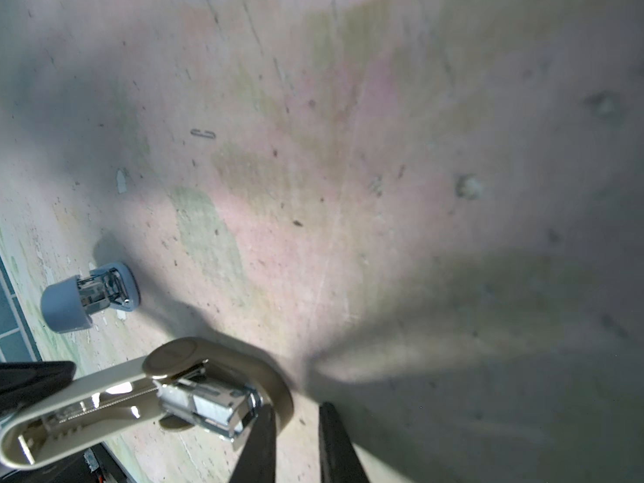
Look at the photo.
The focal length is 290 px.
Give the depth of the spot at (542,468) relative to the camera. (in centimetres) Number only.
6.5
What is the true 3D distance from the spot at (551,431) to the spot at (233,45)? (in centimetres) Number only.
11.1
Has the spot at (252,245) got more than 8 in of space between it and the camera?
no
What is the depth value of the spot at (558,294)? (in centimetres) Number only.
5.6
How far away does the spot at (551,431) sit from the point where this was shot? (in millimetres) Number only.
62
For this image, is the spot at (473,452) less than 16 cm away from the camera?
yes
